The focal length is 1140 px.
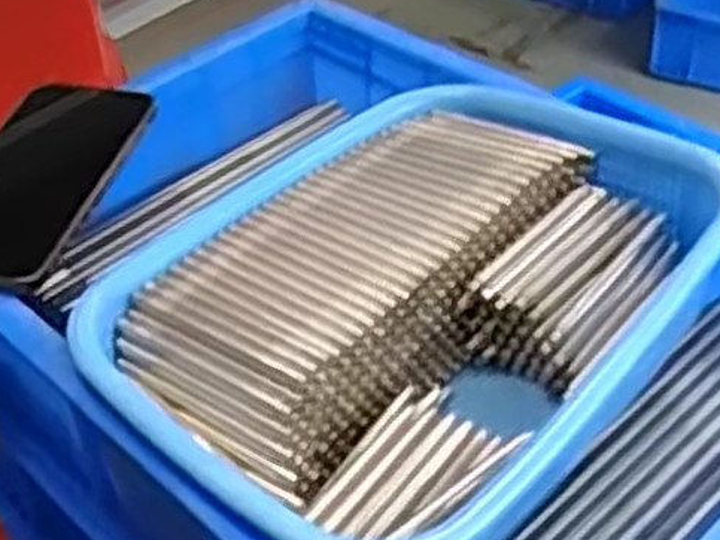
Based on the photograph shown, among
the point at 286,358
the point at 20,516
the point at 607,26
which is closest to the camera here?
the point at 286,358

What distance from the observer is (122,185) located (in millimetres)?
645

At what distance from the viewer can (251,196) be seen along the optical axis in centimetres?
55.9

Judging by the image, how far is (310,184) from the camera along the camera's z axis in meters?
0.565

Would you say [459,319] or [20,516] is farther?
[20,516]

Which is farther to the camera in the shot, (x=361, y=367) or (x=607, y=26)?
(x=607, y=26)

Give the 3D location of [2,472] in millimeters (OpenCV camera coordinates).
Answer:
(-207, 117, 656)

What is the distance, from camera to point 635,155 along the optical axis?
1.861 ft

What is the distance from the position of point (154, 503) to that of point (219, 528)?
0.118 m

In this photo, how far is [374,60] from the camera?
2.207ft

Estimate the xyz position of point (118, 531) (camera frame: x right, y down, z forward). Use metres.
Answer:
(-0.111, 0.120, 0.526)

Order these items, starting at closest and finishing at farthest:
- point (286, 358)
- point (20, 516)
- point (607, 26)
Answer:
point (286, 358)
point (20, 516)
point (607, 26)

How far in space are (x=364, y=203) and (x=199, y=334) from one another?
0.120 meters

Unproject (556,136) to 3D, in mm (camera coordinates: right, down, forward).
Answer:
(101, -69, 593)

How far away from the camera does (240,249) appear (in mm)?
522

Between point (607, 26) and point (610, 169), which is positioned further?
point (607, 26)

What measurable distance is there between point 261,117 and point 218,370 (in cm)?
27.2

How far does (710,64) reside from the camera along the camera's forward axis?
1.542 metres

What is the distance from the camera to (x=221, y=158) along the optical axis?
2.290 ft

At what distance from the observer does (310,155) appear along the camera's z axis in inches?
22.92

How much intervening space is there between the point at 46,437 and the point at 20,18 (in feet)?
1.431

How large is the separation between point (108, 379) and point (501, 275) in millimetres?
187

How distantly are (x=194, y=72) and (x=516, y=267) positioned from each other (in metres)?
0.234
